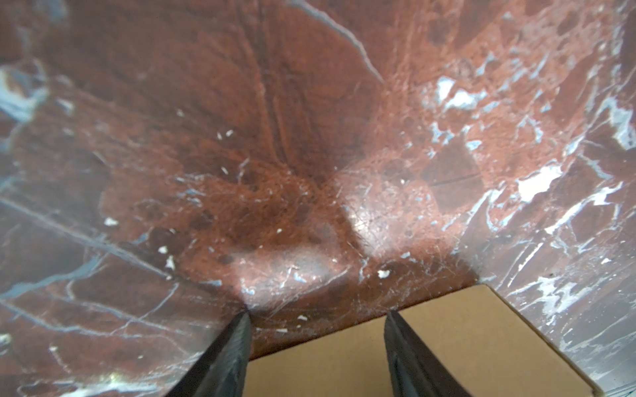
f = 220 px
Could you estimate how far the surface at [497, 102] is from the camera, in centimeters? Leave out the unit. 7.6
Give me the range from the camera to the surface at [345, 75]. [centimeters] Leave out the unit. 6.1
Let me check the distance from the surface at [272, 84] to the surface at [218, 216]. [centimeters] Leave out the unit. 4.1
